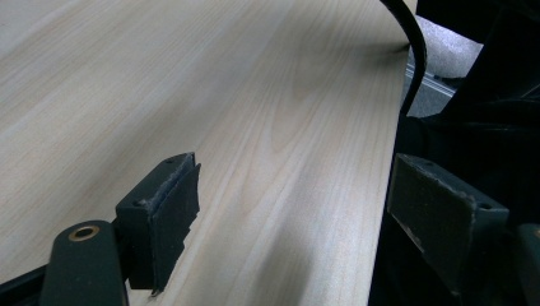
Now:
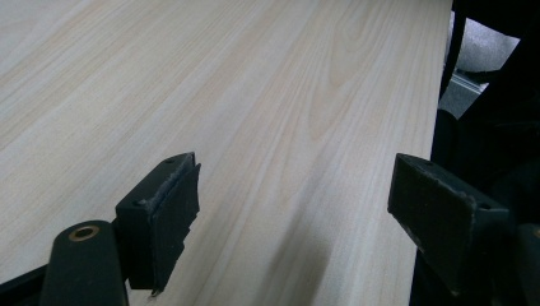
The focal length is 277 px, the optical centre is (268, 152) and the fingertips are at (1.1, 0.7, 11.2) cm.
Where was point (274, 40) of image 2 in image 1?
[239, 54]
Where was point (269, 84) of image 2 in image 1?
[232, 99]
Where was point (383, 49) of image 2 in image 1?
[348, 60]
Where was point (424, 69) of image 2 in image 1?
[387, 80]
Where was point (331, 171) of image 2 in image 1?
[292, 183]
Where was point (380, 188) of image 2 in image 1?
[342, 197]
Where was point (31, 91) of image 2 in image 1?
out of view
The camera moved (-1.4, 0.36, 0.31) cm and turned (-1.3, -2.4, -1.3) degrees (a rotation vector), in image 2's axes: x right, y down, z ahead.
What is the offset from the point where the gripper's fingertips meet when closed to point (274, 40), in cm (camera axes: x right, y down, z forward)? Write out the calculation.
Same point in image 1: (239, 54)
Lens distortion: small
With the camera's turn undone = (239, 54) rotated by (1.3, 2.4, 1.3) degrees = (253, 47)
Shift in x = 253 - 274 = -21 px
Pixels from centre = 253 - 268 = -15 px
Depth = (focal length * move right - pixels from centre * move ahead) / shift = (277 * (-1.4) - (-15) * 0.31) / (-21) = (-387.8 - (-4.65)) / (-21) = -383.15 / (-21) = 18.2 cm
Right of the camera = (x - centre x) * depth / focal length = (274 - 268) * 18.2 / 277 = 0.4 cm
Down from the camera = (y - centre y) * depth / focal length = (40 - 152) * 18.2 / 277 = -7.4 cm
Offset = (right, down, depth) - fingertips = (0.4, -7.4, 18.2) - (1.1, 0.7, 11.2) = (-0.7, -8.1, 7.0) cm
Would the fingertips close on that exact spot? no
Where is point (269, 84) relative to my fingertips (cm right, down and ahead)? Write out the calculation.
Same point in image 1: (232, 99)
Lens distortion: small
With the camera's turn undone = (232, 99) rotated by (1.3, 2.4, 1.3) degrees = (245, 92)
Shift in x = 245 - 269 = -24 px
Pixels from centre = 245 - 268 = -23 px
Depth = (focal length * move right - pixels from centre * move ahead) / shift = (277 * (-1.4) - (-23) * 0.31) / (-24) = (-387.8 - (-7.13)) / (-24) = -380.67 / (-24) = 15.9 cm
Right of the camera = (x - centre x) * depth / focal length = (269 - 268) * 15.9 / 277 = 0.1 cm
Down from the camera = (y - centre y) * depth / focal length = (84 - 152) * 15.9 / 277 = -3.9 cm
Offset = (right, down, depth) - fingertips = (0.1, -3.9, 15.9) - (1.1, 0.7, 11.2) = (-1.0, -4.6, 4.7) cm
Would the fingertips close on that exact spot? no
